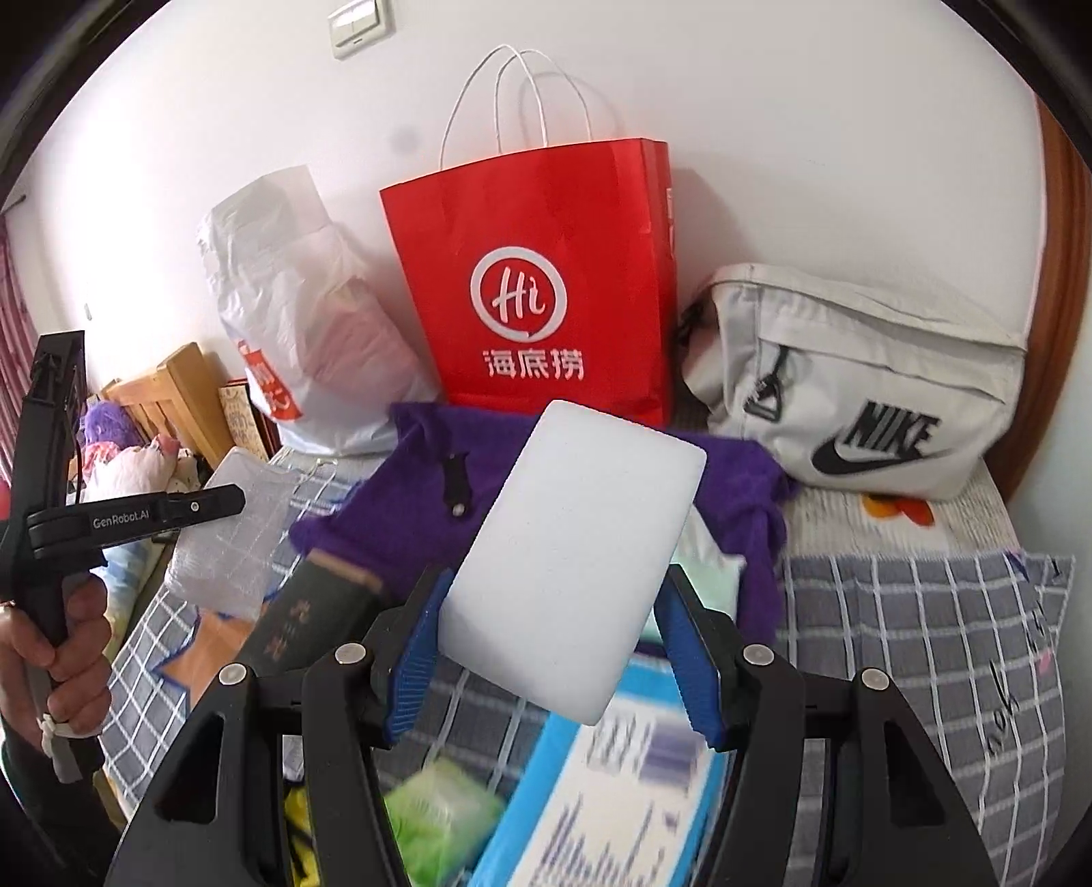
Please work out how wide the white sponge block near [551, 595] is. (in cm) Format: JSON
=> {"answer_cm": 4.8}
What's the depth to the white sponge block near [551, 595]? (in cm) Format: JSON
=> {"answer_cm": 9.9}
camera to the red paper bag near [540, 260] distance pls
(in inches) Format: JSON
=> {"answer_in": 11.7}
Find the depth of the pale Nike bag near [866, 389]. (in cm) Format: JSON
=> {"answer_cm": 25.8}
